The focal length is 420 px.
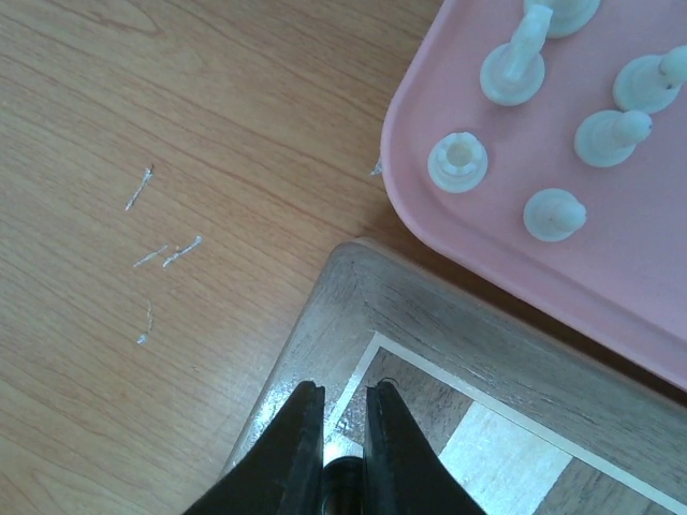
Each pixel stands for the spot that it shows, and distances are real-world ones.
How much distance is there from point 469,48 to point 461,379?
3.83 inches

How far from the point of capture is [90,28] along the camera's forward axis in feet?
0.527

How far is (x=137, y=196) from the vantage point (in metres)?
0.163

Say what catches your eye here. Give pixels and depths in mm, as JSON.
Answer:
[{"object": "board", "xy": [484, 355], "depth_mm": 115}, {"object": "pink tray", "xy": [515, 280], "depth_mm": 122}]

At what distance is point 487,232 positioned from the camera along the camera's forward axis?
0.430ft

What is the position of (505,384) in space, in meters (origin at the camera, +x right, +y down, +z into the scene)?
(0.044, 0.035, 0.114)

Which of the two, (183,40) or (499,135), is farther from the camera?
(183,40)

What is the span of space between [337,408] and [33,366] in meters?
0.147

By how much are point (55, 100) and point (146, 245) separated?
0.070 metres

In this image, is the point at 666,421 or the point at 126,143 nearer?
the point at 666,421

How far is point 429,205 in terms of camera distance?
0.131 metres

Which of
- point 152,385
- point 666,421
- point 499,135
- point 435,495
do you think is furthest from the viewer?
point 152,385

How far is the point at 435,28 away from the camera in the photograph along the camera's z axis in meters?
0.122

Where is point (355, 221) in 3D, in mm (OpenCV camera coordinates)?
(4, -12, 145)

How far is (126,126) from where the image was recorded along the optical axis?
16.1cm

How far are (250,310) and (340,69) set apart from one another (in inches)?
3.59

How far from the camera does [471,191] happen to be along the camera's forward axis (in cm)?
13.1

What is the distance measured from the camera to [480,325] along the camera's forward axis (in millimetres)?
114
